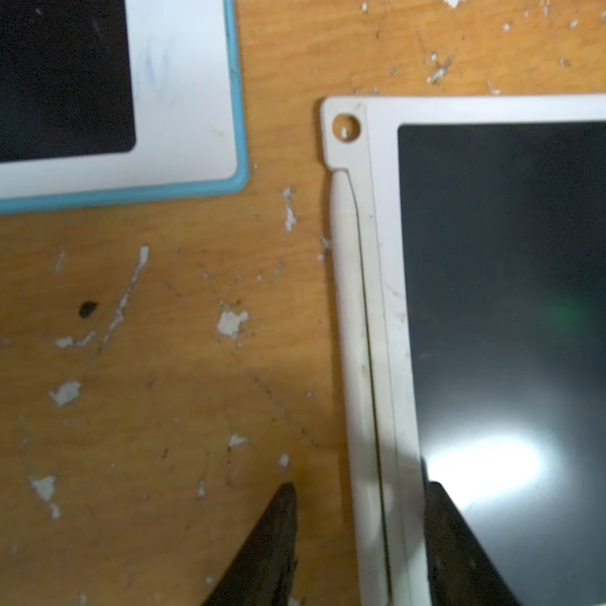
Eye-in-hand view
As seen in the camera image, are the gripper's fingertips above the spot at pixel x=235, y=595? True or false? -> true
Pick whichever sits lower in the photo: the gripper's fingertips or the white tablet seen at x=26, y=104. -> the gripper's fingertips
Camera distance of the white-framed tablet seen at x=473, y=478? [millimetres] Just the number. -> 100
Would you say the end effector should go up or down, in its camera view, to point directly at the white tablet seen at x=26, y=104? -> up
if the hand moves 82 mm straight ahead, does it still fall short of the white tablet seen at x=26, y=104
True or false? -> false
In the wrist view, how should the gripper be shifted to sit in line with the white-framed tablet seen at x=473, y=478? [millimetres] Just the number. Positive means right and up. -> (35, 1)
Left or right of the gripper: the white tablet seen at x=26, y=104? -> left
